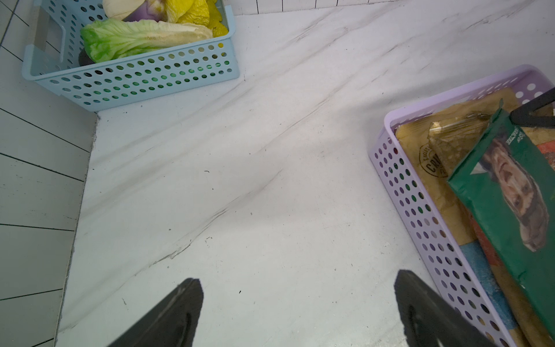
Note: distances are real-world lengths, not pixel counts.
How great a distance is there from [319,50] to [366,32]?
11.0 cm

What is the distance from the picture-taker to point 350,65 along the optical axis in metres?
0.371

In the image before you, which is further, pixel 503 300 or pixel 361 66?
pixel 361 66

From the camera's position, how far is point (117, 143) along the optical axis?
31.3 centimetres

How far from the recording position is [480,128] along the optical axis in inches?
9.65

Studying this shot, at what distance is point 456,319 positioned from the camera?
63mm

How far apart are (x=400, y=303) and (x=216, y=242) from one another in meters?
0.240

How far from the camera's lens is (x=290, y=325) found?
0.244 metres

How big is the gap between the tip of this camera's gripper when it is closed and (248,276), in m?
0.189

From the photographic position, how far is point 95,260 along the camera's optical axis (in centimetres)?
26.3

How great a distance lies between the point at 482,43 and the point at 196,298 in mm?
625

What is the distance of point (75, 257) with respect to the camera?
263 mm

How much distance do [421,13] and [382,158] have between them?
1.232 ft

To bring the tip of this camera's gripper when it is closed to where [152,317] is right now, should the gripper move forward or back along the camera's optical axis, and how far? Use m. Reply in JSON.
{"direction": "back", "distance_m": 0.028}

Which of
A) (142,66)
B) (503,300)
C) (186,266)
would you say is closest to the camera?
(503,300)

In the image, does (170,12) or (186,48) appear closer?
(186,48)

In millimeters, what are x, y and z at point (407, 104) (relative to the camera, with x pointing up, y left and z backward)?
(117, -219, -348)

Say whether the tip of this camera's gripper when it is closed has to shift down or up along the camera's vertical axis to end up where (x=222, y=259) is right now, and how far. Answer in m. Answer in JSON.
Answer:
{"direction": "down", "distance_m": 0.060}

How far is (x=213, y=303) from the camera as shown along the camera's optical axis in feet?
0.819

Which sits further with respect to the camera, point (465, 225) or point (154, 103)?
point (154, 103)

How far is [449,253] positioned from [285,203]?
0.647 feet

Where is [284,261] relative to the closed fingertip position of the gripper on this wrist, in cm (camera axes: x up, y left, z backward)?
(-6.2, 0.1, -17.1)

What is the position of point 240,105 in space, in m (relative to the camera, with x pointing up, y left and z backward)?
(0.112, 0.078, -0.340)

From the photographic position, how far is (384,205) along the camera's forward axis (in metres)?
0.292

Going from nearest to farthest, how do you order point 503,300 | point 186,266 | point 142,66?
1. point 503,300
2. point 186,266
3. point 142,66

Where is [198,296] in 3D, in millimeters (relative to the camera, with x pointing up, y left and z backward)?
(-56, 42, -94)

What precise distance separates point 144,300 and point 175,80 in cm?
30.7
